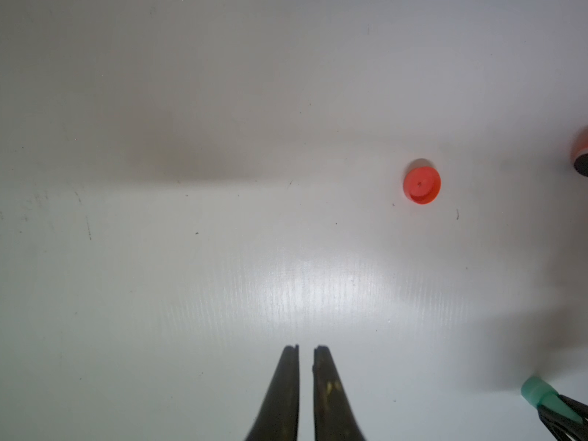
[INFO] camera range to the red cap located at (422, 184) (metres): 0.182
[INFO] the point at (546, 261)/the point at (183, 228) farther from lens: point at (546, 261)
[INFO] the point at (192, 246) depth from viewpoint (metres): 0.181
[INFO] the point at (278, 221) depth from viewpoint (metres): 0.182
